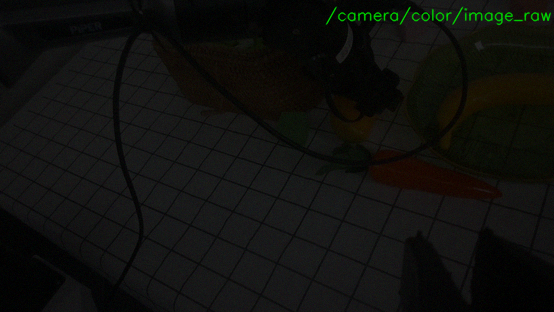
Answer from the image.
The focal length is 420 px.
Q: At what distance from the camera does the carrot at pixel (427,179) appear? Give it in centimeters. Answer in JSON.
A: {"estimate_cm": 47.8}
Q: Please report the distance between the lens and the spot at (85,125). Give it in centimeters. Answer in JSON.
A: {"estimate_cm": 78.6}
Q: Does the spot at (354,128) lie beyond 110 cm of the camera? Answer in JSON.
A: {"estimate": false}
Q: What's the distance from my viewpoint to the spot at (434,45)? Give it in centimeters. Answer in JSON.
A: {"estimate_cm": 64.1}
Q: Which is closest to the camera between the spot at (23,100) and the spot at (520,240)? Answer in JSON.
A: {"estimate": "spot at (520,240)"}
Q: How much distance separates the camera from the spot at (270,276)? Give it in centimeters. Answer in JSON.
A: {"estimate_cm": 48.9}
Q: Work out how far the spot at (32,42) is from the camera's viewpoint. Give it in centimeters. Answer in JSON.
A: {"estimate_cm": 30.8}
